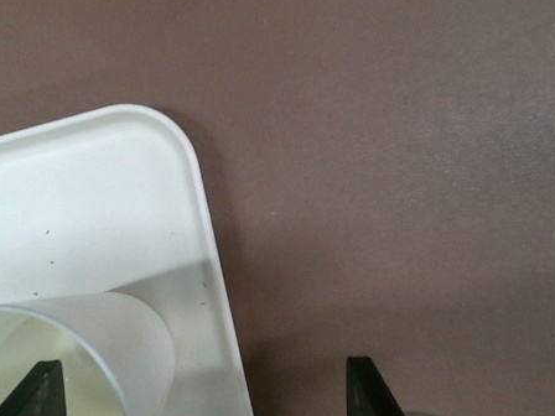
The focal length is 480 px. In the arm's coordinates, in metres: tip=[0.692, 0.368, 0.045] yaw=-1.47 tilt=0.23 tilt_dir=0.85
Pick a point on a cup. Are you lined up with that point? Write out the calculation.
Cup: at (112, 342)
Spot straight below the gripper: (226, 337)
Offset right in the picture ≈ -0.025 m
Offset up in the picture ≈ 0.013 m
Picture right, in the arm's axes = (cos(yaw), sin(yaw)) = (cos(-1.47), sin(-1.47)) = (0.101, -0.995)
Picture up, in the arm's axes = (-sin(yaw), cos(yaw)) = (0.995, 0.101)
Move = offset right × picture right + offset up × picture up = -0.025 × (0.101, -0.995) + 0.013 × (0.995, 0.101) = (0.010, 0.026) m
Target = tip + move = (0.692, 0.368) + (0.010, 0.026) = (0.702, 0.394) m
Length of the move = √(0.010² + 0.026²) = 0.028 m
Lined up (within 0.02 m)? 0.028 ≥ 0.02, so no
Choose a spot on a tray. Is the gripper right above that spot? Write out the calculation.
Tray: at (83, 203)
Spot straight below the gripper: (226, 337)
Offset right in the picture ≈ -0.065 m
Offset up in the picture ≈ 0.059 m
Picture right, in the arm's axes = (cos(yaw), sin(yaw)) = (cos(-1.47), sin(-1.47)) = (0.101, -0.995)
Picture up, in the arm's axes = (-sin(yaw), cos(yaw)) = (0.995, 0.101)
Move = offset right × picture right + offset up × picture up = -0.065 × (0.101, -0.995) + 0.059 × (0.995, 0.101) = (0.052, 0.071) m
Target = tip + move = (0.692, 0.368) + (0.052, 0.071) = (0.744, 0.439) m
Length of the move = √(0.052² + 0.071²) = 0.088 m
Lined up (within 0.02 m)? 0.088 ≥ 0.02, so no
